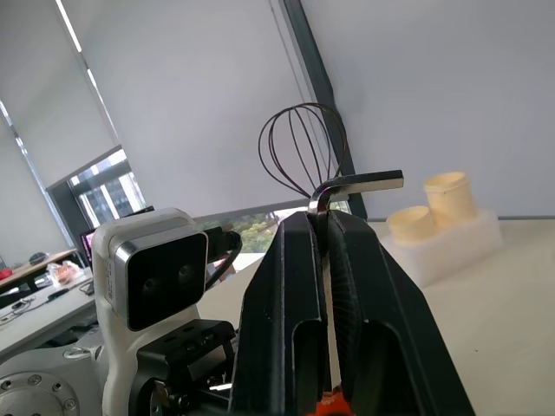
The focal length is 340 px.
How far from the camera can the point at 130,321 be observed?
0.499 feet

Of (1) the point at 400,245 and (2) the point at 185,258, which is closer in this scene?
(2) the point at 185,258

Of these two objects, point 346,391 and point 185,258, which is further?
point 185,258

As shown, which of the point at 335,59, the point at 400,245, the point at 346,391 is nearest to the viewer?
the point at 346,391

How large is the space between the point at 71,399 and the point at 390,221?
409 mm

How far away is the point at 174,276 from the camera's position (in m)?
0.164

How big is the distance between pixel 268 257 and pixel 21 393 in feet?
0.628

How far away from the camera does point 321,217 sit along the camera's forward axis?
96 millimetres

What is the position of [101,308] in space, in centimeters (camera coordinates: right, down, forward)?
(-8.1, 4.8, 16.1)

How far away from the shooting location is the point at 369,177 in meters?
0.101

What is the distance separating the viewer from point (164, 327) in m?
0.175

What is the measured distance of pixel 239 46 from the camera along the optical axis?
868 millimetres

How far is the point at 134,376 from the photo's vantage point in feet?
0.533

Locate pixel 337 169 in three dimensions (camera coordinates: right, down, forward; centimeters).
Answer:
(15.5, -9.3, 82.2)

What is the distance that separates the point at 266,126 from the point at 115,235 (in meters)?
0.792

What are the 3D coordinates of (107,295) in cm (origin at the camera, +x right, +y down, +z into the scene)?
(-7.5, 4.0, 15.6)

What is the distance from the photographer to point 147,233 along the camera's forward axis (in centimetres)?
15.6

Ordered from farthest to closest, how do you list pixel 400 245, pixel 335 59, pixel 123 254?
pixel 335 59, pixel 400 245, pixel 123 254

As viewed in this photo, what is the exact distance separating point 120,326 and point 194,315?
1.56 inches

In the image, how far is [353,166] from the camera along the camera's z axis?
817 mm

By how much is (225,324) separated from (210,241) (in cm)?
4.5

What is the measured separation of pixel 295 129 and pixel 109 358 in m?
0.759
